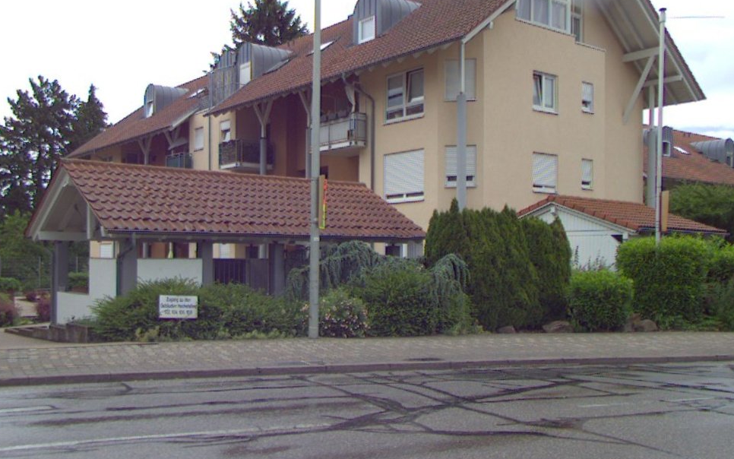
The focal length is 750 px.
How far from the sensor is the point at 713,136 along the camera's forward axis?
60.5 m

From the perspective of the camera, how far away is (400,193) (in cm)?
2678

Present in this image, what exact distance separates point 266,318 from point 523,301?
6134mm

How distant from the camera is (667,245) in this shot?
1816 centimetres

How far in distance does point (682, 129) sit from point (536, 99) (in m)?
40.8

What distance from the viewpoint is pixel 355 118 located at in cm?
2806

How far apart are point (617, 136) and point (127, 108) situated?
3233 cm

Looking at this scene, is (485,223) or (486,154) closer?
(485,223)

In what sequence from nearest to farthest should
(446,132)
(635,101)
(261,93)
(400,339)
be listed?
1. (400,339)
2. (446,132)
3. (261,93)
4. (635,101)

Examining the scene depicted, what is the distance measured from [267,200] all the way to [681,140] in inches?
1985

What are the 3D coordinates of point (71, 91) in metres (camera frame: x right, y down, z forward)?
(-29.94, -13.54, 72.67)

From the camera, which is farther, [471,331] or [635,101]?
[635,101]

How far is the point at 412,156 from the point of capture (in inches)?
1044

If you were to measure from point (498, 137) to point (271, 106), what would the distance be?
40.9 feet

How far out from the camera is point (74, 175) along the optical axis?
14.5 metres

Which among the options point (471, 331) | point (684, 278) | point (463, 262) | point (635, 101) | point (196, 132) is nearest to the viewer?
point (471, 331)

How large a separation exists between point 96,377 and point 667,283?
13.5m

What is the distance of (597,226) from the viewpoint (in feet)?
72.8

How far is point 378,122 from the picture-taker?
27.7 metres

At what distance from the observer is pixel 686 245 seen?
18.2m

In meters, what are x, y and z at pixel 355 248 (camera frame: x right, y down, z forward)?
(-0.29, 0.41, 16.40)

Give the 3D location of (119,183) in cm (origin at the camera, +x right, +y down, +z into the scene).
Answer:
(-509, -92, 1488)

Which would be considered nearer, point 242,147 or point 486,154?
point 486,154
